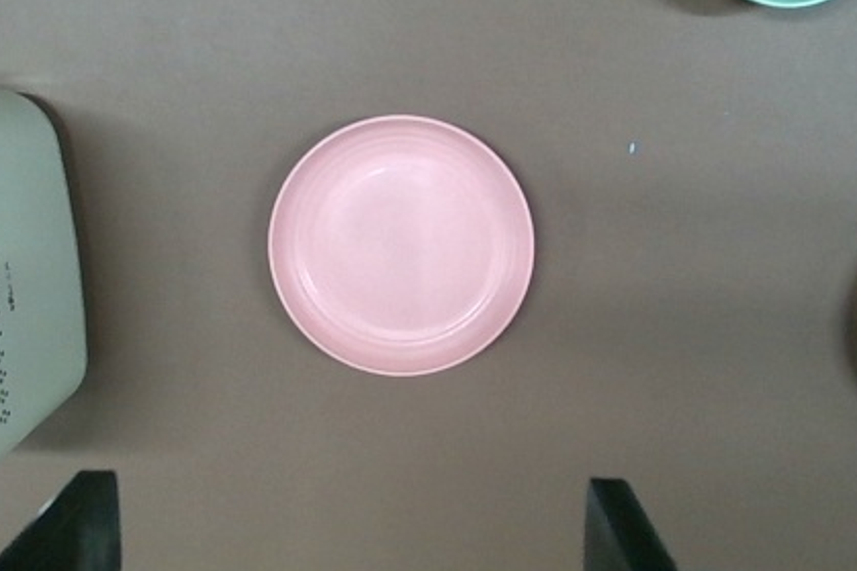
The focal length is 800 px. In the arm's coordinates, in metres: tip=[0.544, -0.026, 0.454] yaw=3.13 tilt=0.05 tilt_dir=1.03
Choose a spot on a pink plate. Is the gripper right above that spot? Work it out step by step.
Pink plate: pixel (399, 224)
Spot straight below the gripper: (404, 227)
Error right in the image ≈ -0.004 m
Error up in the image ≈ 0.004 m
Image right, in the arm's axes = (cos(yaw), sin(yaw)) = (cos(3.13), sin(3.13)) = (-1.000, 0.012)
Image up, in the arm's axes = (-sin(yaw), cos(yaw)) = (-0.012, -1.000)
Move = error right × image right + error up × image up = -0.004 × (-1.000, 0.012) + 0.004 × (-0.012, -1.000) = (0.004, -0.004) m
Target = tip + move = (0.544, -0.026) + (0.004, -0.004) = (0.548, -0.030) m
Length of the move = √(0.004² + (-0.004)²) = 0.006 m
Lined up (within 0.02 m)? 0.006 < 0.02, so yes
